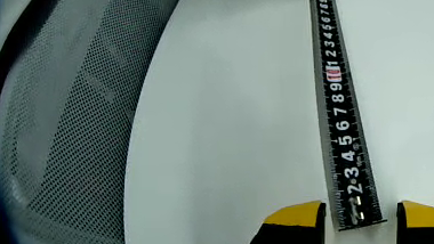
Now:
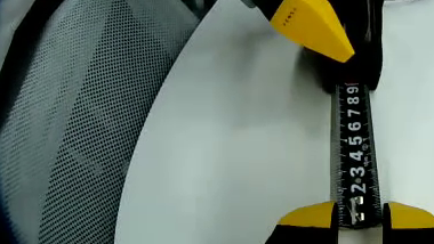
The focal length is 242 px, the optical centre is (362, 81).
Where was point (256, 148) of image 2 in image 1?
[260, 14]
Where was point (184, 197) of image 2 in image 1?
[204, 58]
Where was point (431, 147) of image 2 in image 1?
out of view
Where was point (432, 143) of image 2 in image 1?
out of view
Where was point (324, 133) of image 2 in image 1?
out of view
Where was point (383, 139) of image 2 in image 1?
out of view
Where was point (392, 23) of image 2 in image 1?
out of view
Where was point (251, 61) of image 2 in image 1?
out of view
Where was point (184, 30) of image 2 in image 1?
out of view
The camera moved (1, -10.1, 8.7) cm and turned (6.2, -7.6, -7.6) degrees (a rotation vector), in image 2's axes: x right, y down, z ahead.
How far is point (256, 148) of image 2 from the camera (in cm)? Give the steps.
Match in image 1: (260, 14)
Lens distortion: too large to triangulate
Depth ≈ 15.3 cm
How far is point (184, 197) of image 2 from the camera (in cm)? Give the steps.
Match in image 1: (204, 58)
Lens distortion: too large to triangulate
Depth ≈ 12.4 cm
